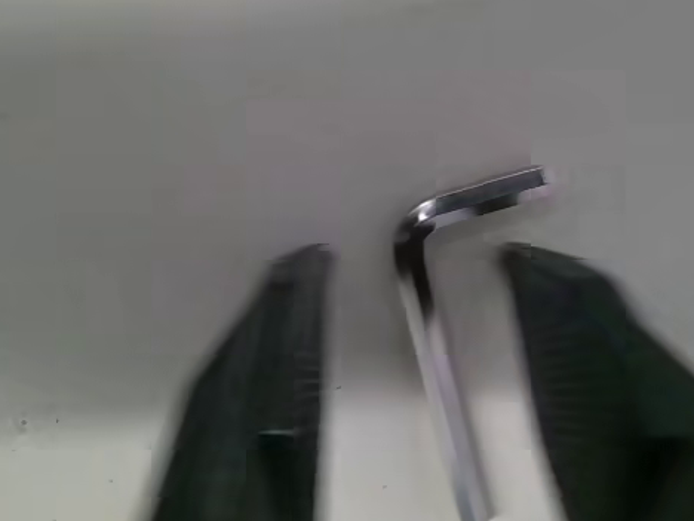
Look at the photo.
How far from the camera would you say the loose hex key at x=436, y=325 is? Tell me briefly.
Somewhere near 4.4 in.
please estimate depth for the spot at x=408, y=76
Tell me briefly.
It's about 4.2 in away.
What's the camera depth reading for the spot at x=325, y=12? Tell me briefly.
Estimated at 4.1 in.
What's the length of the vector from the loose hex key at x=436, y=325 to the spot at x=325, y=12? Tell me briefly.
About 2.4 in.
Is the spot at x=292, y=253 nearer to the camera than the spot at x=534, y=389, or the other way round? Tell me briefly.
It's the spot at x=534, y=389.
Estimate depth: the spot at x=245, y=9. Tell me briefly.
4.1 in from the camera.
